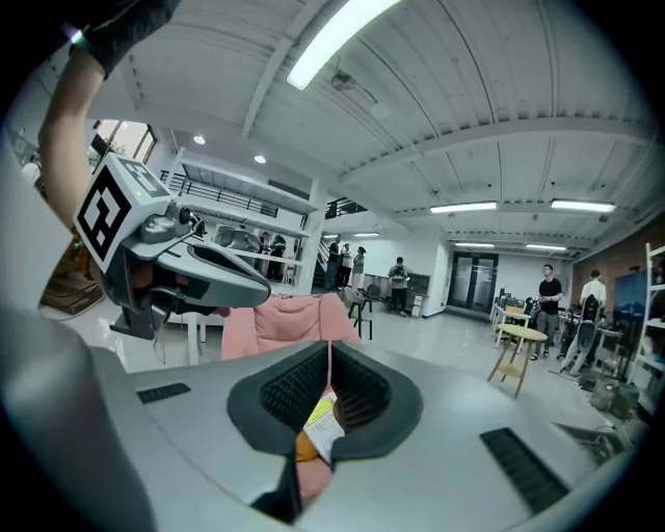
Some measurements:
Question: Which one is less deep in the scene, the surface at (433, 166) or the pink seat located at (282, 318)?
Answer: the pink seat located at (282, 318)

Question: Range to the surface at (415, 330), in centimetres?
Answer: 299.1 cm

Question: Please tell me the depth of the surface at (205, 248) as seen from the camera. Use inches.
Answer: 5.8 in

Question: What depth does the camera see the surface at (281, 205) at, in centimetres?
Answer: 238.6 cm

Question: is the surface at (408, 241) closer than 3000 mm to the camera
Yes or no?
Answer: no

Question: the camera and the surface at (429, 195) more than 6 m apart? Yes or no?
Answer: no

